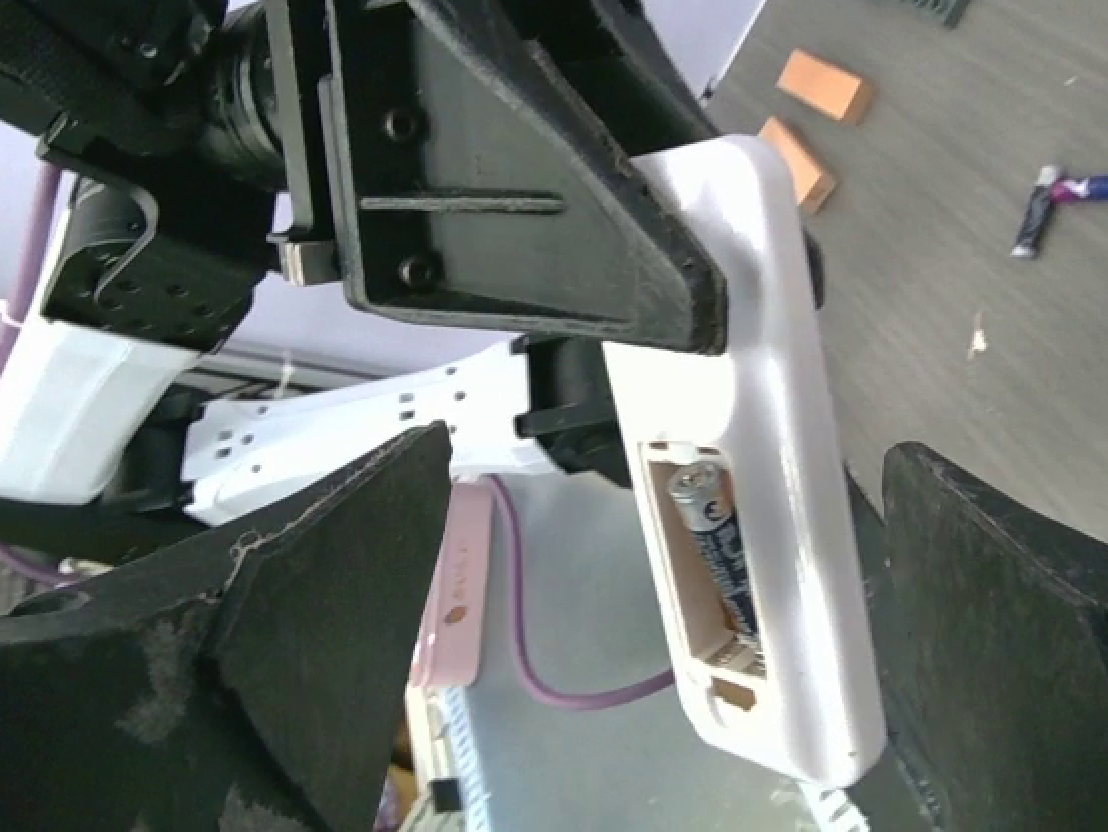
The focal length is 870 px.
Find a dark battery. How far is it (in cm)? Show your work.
Location: (702, 500)
Endpoints: (689, 464), (747, 639)
Apparent size = sqrt((747 - 689)^2 + (639 - 464)^2) = 184 px
Actual size: about 3.8 cm
Distance = focal length * actual size / apparent size = 870 * 3.8 / 184 = 18.0 cm
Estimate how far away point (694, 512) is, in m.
0.167
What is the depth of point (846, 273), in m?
0.497
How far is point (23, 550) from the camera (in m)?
0.430
